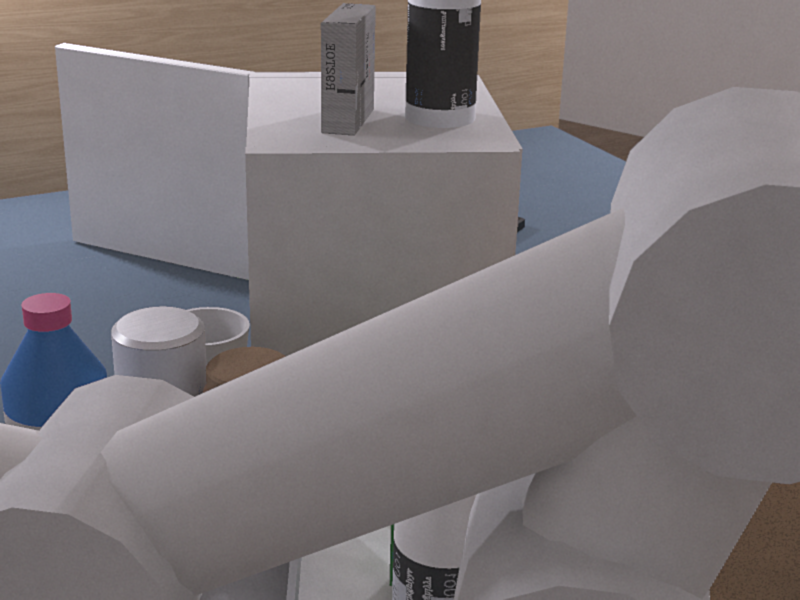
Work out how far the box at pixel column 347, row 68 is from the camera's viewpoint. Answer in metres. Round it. 0.98 meters
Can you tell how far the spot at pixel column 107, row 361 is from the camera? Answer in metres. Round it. 1.10 meters
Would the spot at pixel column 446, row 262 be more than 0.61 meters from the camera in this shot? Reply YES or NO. YES
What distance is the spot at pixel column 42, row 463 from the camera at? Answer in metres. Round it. 0.55 meters
